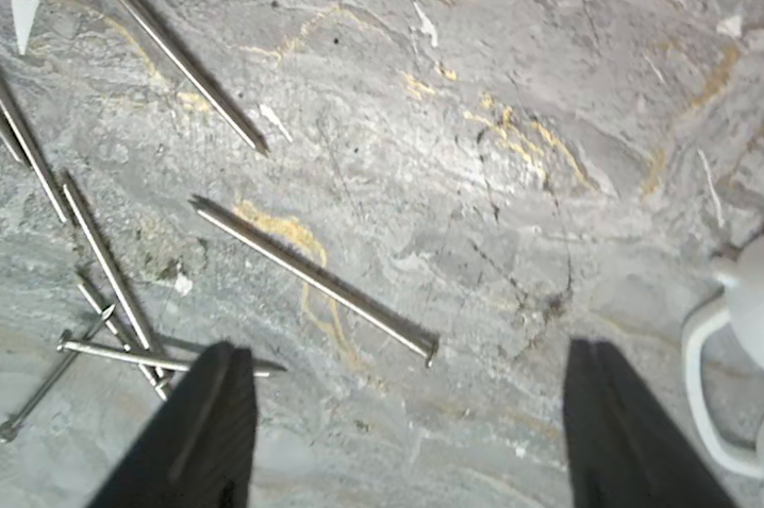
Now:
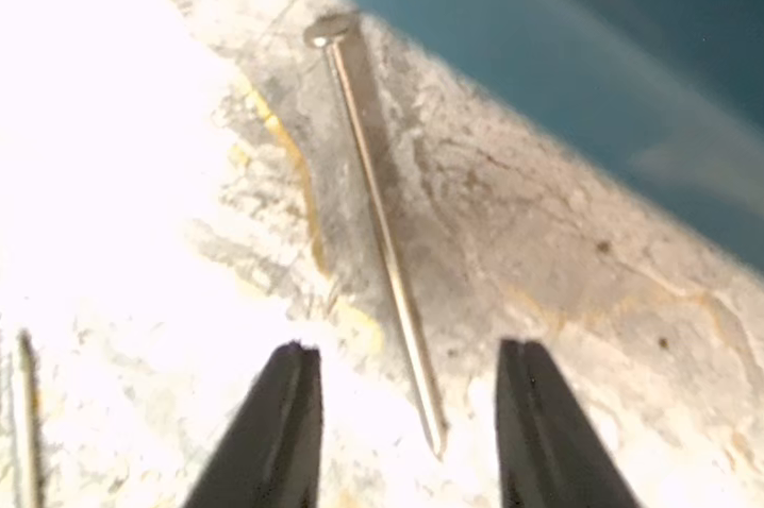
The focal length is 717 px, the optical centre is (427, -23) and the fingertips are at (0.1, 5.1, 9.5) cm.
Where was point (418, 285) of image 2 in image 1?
[205, 66]
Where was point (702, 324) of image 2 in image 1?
[349, 21]
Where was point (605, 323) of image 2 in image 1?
[301, 44]
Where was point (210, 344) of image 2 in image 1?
[137, 141]
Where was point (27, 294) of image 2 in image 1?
[56, 149]
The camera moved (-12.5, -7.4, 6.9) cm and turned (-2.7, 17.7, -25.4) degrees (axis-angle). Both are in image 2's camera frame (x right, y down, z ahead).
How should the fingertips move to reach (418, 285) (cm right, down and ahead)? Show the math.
Same point in image 1: (205, 66)
Lens distortion: small
With the camera's turn undone = (205, 66) rotated by (2.7, -17.7, 25.4) degrees = (-78, -130)
Disparity in x = -78 − 418 = -496 px
Pixels from centre = -78 − 427 = -505 px
Depth = (focal length × move right − pixels from centre × move ahead) / disparity = (717 × (-12.5) − (-505) × 6.9) / (-496) = (-8962.5 − (-3484.5)) / (-496) = -5478 / (-496) = 11.0 cm
Right of the camera ≈ -0.1 cm
Down from the camera ≈ 4.4 cm
From the fingertips = (right, down, depth) − fingertips = (-0.1, 4.4, 11.0) − (0.1, 5.1, 9.5) = (-0.2, -0.7, 1.5) cm
Between the fingers? no
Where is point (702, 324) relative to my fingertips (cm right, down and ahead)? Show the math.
Same point in image 1: (349, 21)
Lens distortion: small
With the camera's turn undone = (349, 21) rotated by (2.7, -17.7, 25.4) degrees = (112, -102)
Disparity in x = 112 − 702 = -590 px
Pixels from centre = 112 − 427 = -315 px
Depth = (focal length × move right − pixels from centre × move ahead) / disparity = (717 × (-12.5) − (-315) × 6.9) / (-590) = (-8962.5 − (-2173.5)) / (-590) = -6789 / (-590) = 11.5 cm
Right of the camera ≈ 4.4 cm
Down from the camera ≈ 5.2 cm
From the fingertips = (right, down, depth) − fingertips = (4.4, 5.2, 11.5) − (0.1, 5.1, 9.5) = (4.3, 0.1, 2.0) cm
Between the fingers? no
